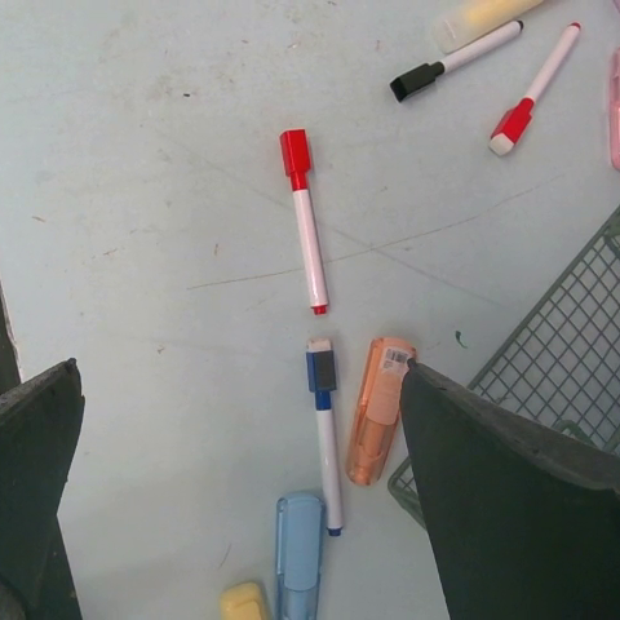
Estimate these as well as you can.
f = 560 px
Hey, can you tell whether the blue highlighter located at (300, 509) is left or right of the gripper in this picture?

right

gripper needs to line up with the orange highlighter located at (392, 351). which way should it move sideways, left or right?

right

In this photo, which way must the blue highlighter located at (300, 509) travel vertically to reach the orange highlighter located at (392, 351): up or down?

up

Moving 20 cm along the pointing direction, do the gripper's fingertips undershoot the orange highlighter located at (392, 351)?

no

